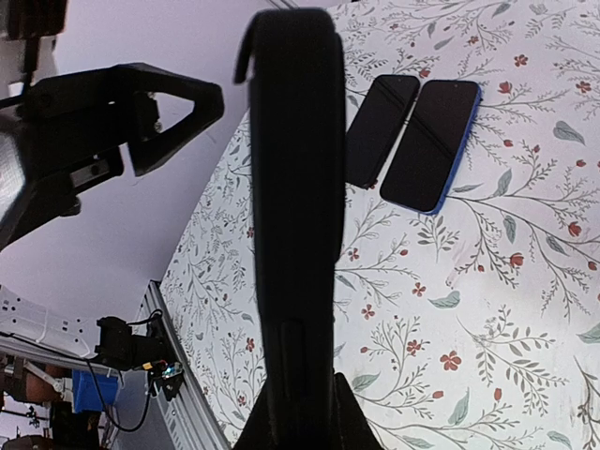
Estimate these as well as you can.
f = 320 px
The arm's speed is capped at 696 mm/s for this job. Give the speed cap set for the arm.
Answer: 696 mm/s
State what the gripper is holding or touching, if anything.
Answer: Nothing that I can see.
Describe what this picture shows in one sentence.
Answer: A black gripper part rises in front of a white surface with a floral pattern, where two dark-screened phones lie side by side, with another robot arm and some cables at the left.
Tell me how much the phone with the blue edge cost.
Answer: Can't tell from the photo.
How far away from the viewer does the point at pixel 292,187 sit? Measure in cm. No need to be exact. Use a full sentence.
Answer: Looking through the camera, the point at pixel 292,187 is about 4 cm away.
